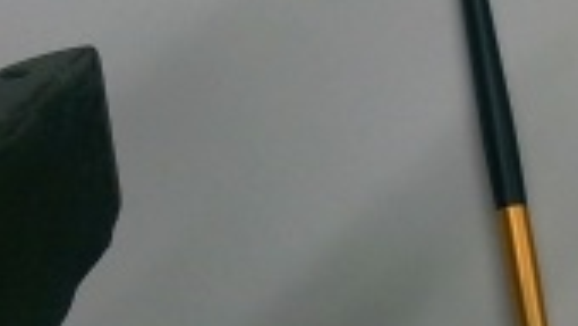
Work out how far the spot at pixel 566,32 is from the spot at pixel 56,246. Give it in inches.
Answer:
approximately 5.8 in
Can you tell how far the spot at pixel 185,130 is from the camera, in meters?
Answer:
approximately 0.180 m
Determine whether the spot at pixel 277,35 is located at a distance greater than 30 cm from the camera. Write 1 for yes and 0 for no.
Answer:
0
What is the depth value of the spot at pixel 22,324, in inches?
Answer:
approximately 3.2 in
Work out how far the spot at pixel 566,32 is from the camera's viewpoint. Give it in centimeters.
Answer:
approximately 18.7 cm
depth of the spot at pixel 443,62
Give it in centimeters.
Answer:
approximately 18.5 cm
